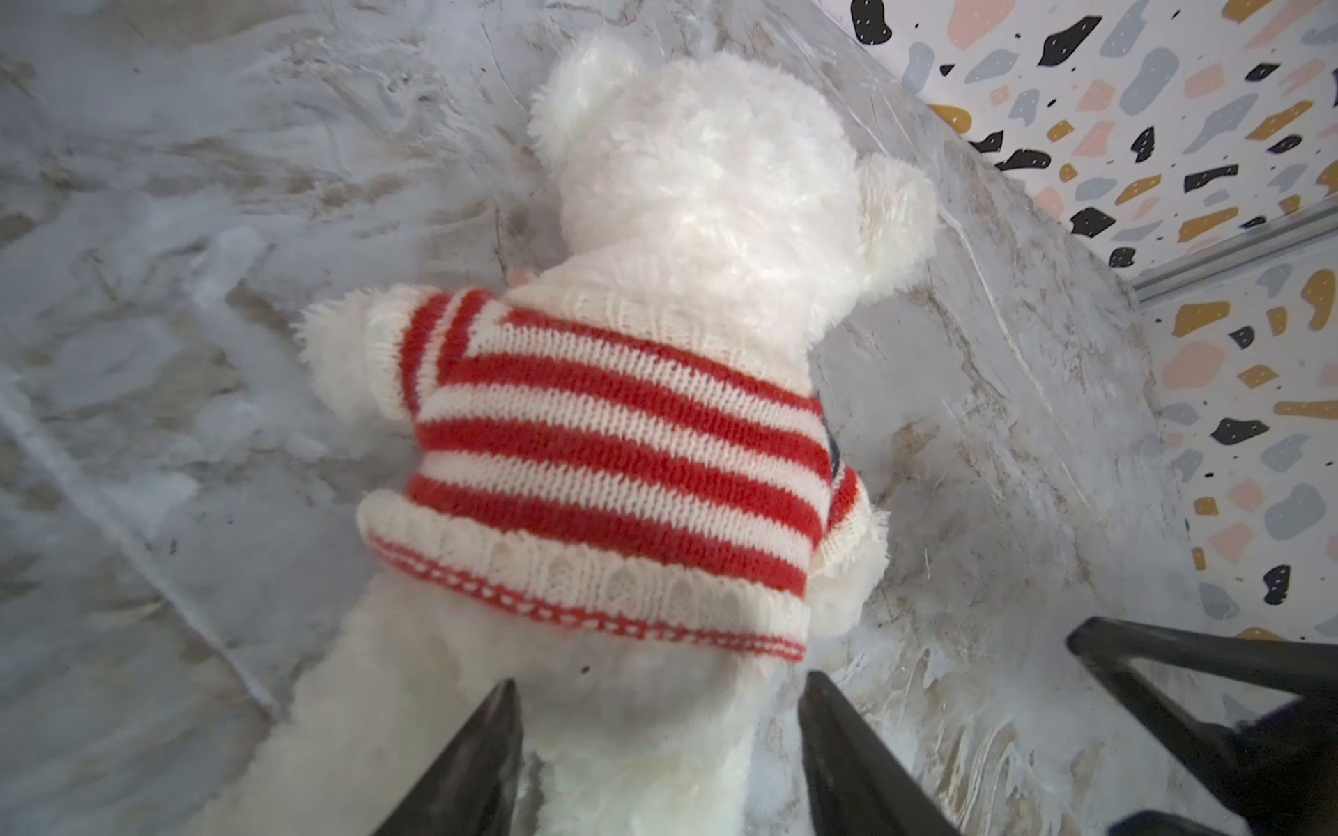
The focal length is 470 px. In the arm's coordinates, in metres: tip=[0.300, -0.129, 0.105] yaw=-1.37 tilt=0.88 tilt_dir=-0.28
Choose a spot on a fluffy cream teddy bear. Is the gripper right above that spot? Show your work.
Fluffy cream teddy bear: at (629, 529)
Going straight down, the gripper lands at: (636, 703)
Offset right in the image ≈ -0.005 m
Offset up in the image ≈ 0.034 m
Image right, in the arm's axes = (cos(yaw), sin(yaw)) = (cos(-1.37), sin(-1.37)) = (0.199, -0.980)
Image up, in the arm's axes = (-sin(yaw), cos(yaw)) = (0.980, 0.199)
Move = offset right * image right + offset up * image up = -0.005 * (0.199, -0.980) + 0.034 * (0.980, 0.199) = (0.032, 0.012) m
Target = tip + move = (0.300, -0.129) + (0.032, 0.012) = (0.332, -0.117) m
Distance to move = sqrt(0.032^2 + 0.012^2) = 0.034 m
Lined up (within 0.02 m)? 0.034 >= 0.02, so no
